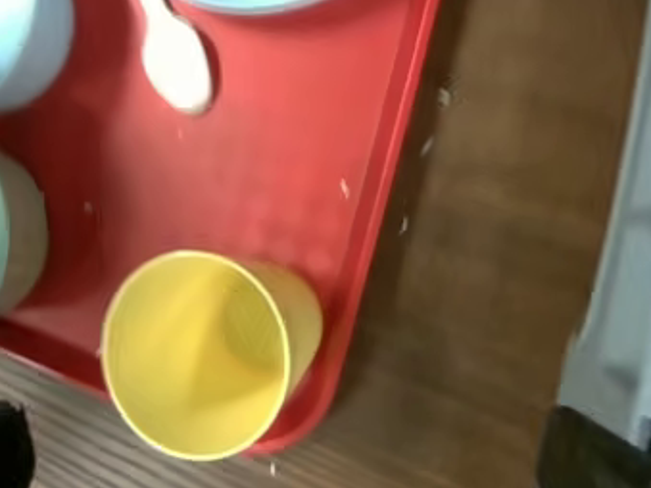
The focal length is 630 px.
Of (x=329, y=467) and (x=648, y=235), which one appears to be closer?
(x=648, y=235)

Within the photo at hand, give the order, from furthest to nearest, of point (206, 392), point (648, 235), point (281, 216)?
point (281, 216) > point (206, 392) > point (648, 235)

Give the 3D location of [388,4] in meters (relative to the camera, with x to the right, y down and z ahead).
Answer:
(0.029, -0.111, 0.284)

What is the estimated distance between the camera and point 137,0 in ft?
1.051

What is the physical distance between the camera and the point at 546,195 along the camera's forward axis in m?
0.272

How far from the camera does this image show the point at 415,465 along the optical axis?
292 millimetres

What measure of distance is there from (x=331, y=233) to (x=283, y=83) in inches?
3.02

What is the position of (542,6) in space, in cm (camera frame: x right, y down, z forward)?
(9.3, -10.2, 26.9)

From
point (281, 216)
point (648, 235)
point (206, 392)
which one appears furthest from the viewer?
point (281, 216)

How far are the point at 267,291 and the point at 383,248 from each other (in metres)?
0.084

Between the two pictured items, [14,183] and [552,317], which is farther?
[14,183]

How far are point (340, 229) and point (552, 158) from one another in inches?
3.82

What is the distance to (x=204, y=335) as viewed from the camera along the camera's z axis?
0.930ft

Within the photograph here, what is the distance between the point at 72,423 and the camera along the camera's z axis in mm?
343

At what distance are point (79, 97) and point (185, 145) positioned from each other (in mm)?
73

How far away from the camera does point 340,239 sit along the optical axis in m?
0.295

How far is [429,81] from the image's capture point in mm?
283

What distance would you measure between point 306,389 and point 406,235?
0.284 feet

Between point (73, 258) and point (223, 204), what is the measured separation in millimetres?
96

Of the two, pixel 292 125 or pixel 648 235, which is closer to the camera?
pixel 648 235

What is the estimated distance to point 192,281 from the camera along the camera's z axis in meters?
0.267

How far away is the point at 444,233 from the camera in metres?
0.284

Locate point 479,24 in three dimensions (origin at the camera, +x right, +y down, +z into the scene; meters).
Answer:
(0.068, -0.098, 0.276)
